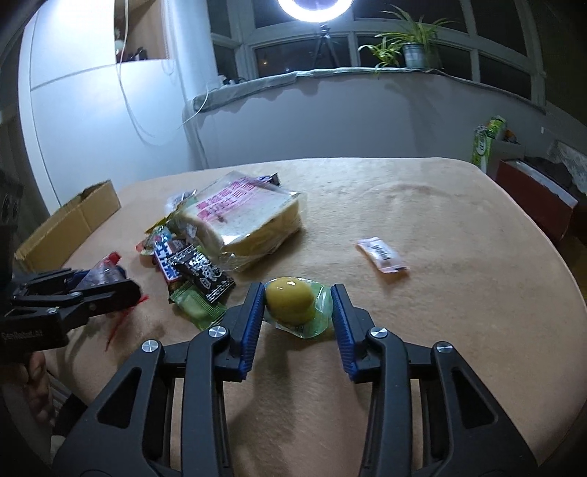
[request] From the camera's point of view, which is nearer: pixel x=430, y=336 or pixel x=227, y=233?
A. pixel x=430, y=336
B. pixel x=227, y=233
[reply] A
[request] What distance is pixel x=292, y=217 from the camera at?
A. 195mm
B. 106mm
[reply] A
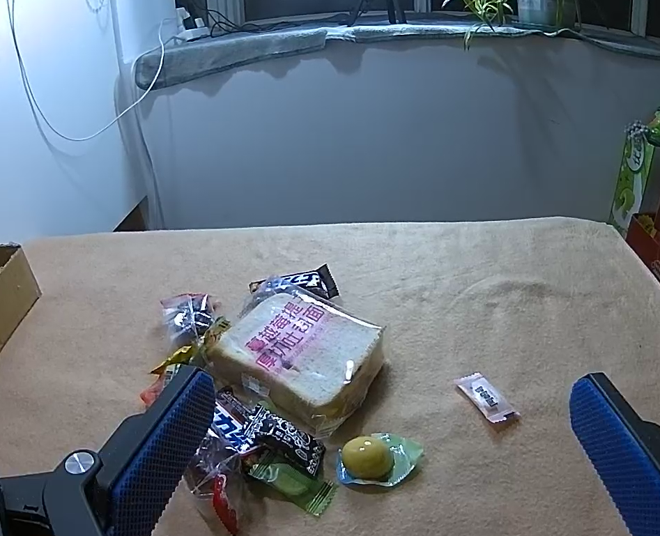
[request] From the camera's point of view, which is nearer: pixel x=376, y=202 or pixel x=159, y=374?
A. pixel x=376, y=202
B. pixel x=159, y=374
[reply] B
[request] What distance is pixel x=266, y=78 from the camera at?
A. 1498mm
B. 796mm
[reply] B
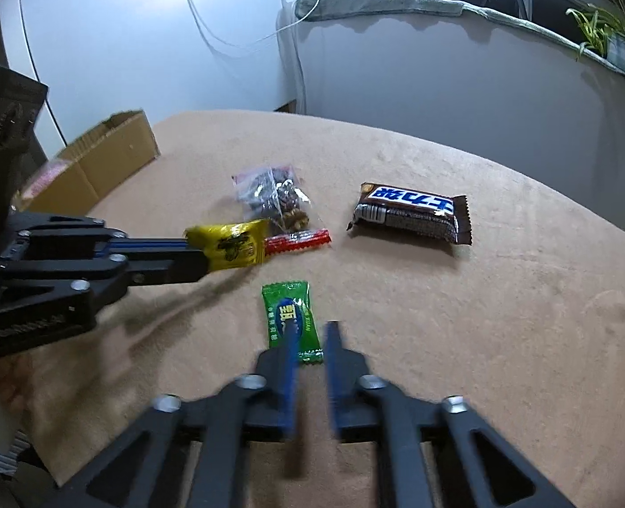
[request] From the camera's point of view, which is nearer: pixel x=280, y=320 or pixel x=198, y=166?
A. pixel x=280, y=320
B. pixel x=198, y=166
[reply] A
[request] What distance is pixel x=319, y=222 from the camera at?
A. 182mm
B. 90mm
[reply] A
